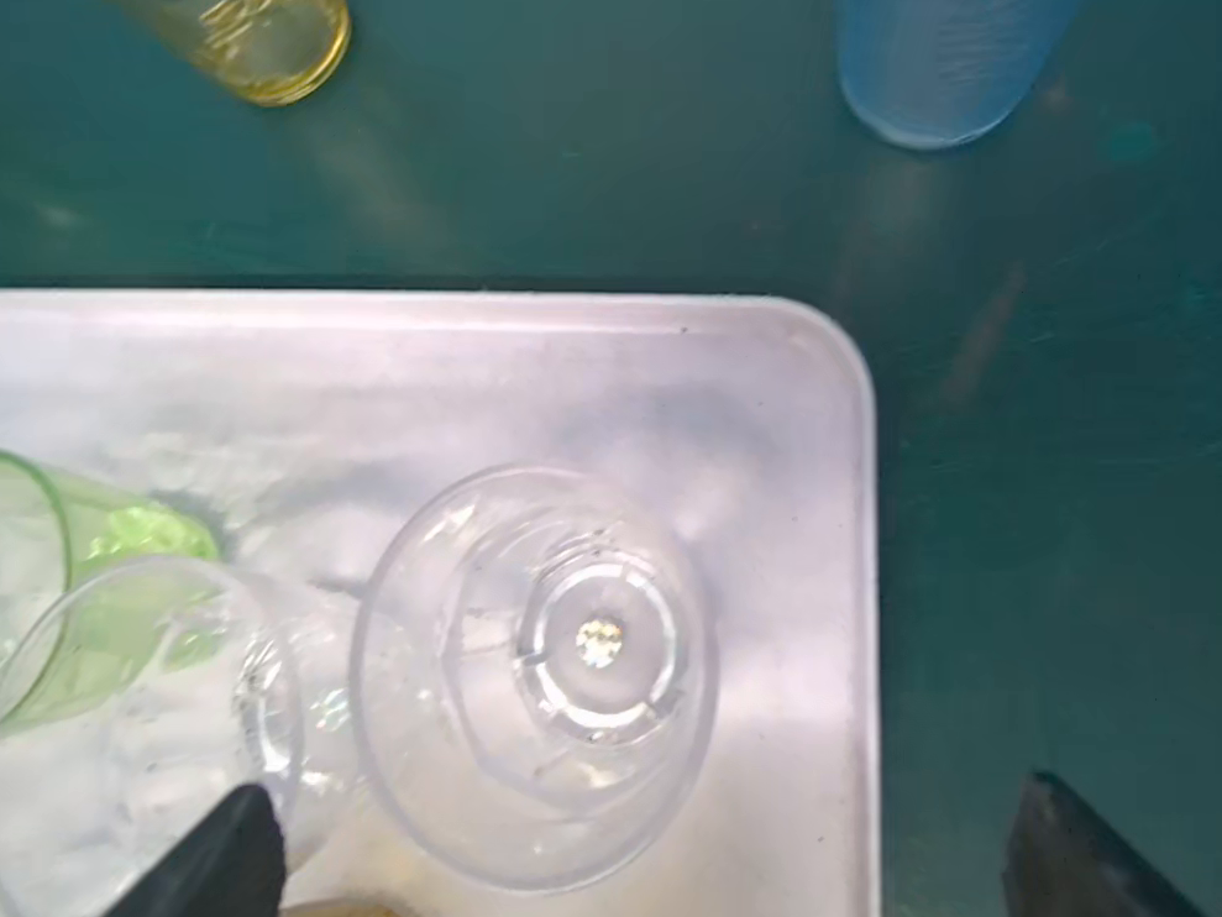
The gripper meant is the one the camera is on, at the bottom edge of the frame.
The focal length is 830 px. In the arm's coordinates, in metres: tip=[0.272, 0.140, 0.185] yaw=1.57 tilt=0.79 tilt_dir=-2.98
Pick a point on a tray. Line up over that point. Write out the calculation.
Tray: pixel (297, 415)
Spot straight below the gripper: (714, 729)
Offset right in the picture: about -0.150 m
Offset up in the picture: about 0.098 m
Picture right, in the arm's axes = (cos(yaw), sin(yaw)) = (cos(1.57), sin(1.57)) = (0.001, 1.000)
Picture up, in the arm's axes = (-sin(yaw), cos(yaw)) = (-1.000, 0.001)
Move = offset right * picture right + offset up * picture up = -0.150 * (0.001, 1.000) + 0.098 * (-1.000, 0.001) = (-0.098, -0.150) m
Goal = tip + move = (0.272, 0.140) + (-0.098, -0.150) = (0.174, -0.010) m
Length of the move = sqrt((-0.098)^2 + (-0.150)^2) = 0.179 m
Lined up before the move (within 0.02 m)? 0.179 >= 0.02, so no
